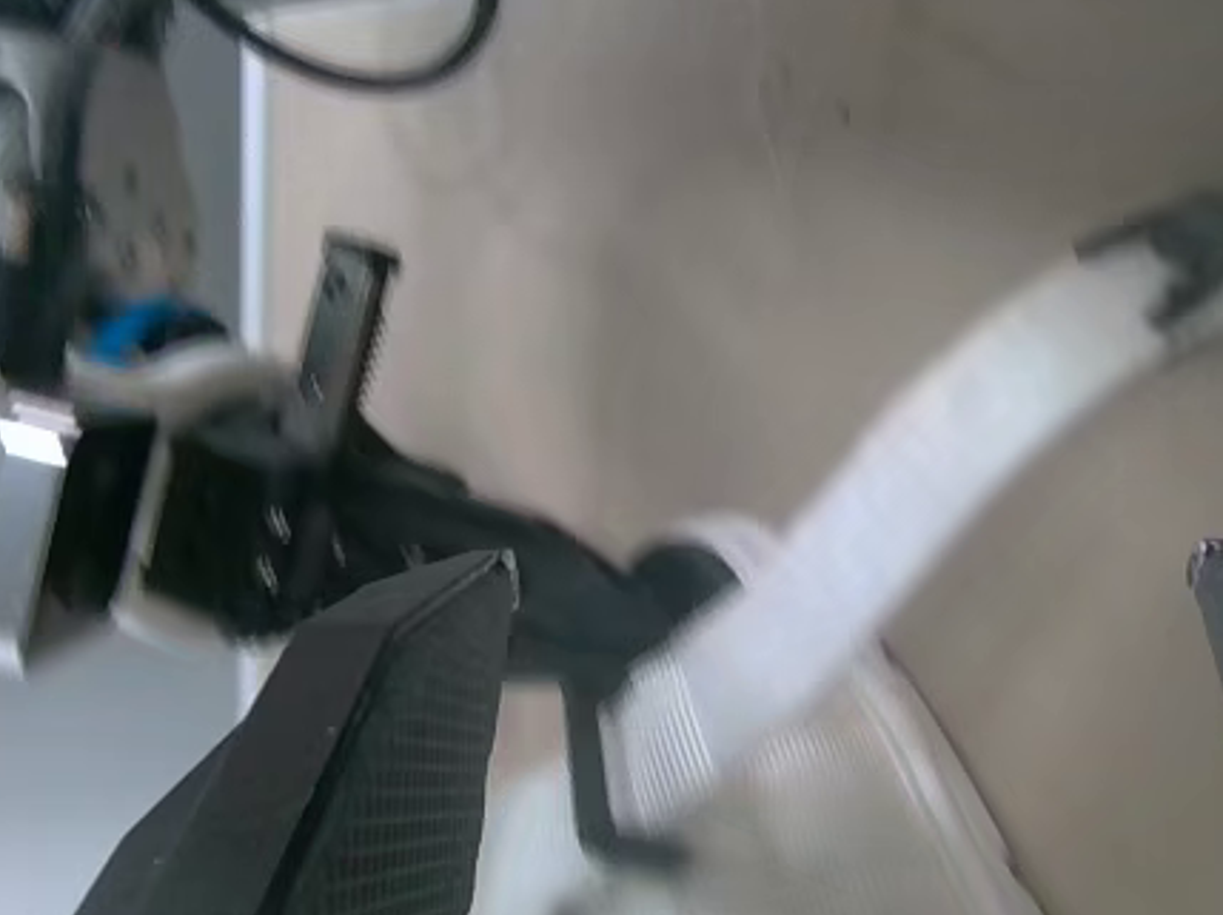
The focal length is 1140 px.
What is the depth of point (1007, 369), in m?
0.168
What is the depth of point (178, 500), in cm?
20.0
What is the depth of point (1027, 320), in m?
0.168
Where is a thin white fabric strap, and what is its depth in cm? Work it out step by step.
Pixel: (1064, 343)
Endpoints: (614, 791), (1155, 255)
Size in the image = √((1155 - 614)² + (791 - 255)²) = 762 px
Real size ≈ 10.6 cm
Distance from the camera = focal length × real size / size in the image = 1140 × 10.6 / 762 = 15.9 cm
